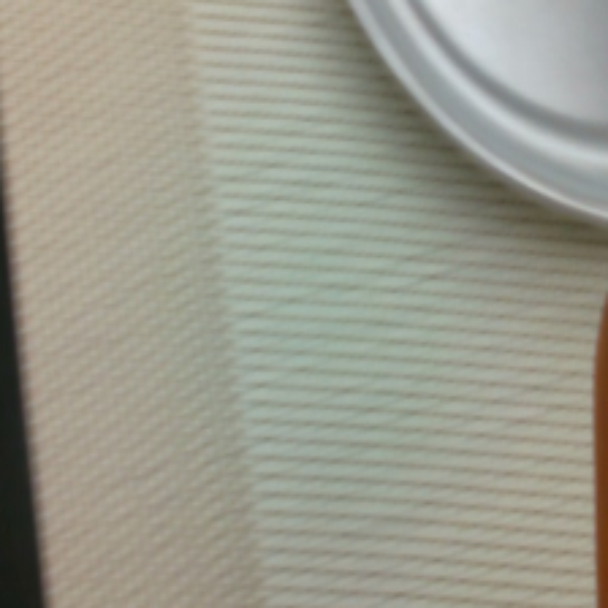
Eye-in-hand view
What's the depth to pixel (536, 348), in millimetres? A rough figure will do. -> 159 millimetres
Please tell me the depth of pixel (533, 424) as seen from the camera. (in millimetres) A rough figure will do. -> 157 millimetres
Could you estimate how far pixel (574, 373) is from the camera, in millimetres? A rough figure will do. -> 159 millimetres
